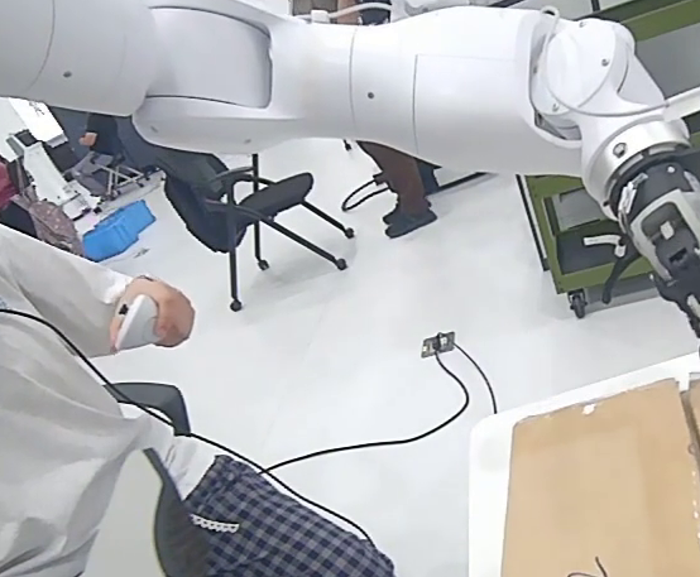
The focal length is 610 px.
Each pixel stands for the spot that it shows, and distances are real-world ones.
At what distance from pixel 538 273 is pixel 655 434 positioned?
187.1 centimetres

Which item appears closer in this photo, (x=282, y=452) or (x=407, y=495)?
(x=407, y=495)

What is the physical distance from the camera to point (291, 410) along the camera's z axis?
206.5cm

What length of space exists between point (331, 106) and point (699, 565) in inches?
16.34

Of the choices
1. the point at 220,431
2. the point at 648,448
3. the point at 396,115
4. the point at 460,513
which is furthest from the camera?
the point at 220,431

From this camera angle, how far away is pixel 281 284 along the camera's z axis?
119.32 inches

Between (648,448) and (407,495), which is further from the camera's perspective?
(407,495)

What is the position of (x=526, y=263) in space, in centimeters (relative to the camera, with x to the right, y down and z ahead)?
(63.0, -10.7, 225.1)

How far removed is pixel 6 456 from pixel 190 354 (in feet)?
6.774

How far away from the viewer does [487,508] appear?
580 millimetres

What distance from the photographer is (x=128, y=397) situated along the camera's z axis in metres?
1.076

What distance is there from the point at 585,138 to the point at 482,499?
14.44 inches

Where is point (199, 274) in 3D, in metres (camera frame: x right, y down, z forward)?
(-0.822, -0.057, 3.613)

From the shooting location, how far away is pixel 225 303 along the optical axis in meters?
3.127

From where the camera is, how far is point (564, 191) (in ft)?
5.712

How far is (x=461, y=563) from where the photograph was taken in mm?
1210

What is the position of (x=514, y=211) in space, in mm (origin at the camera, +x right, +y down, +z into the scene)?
(689, -347, 2666)

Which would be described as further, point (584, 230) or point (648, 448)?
point (584, 230)

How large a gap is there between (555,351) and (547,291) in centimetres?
35.8

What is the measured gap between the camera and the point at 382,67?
0.487 metres

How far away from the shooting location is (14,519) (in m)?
0.759

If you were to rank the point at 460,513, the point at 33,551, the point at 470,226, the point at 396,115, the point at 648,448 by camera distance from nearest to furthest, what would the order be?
the point at 648,448
the point at 396,115
the point at 33,551
the point at 460,513
the point at 470,226

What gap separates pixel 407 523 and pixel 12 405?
88.3cm
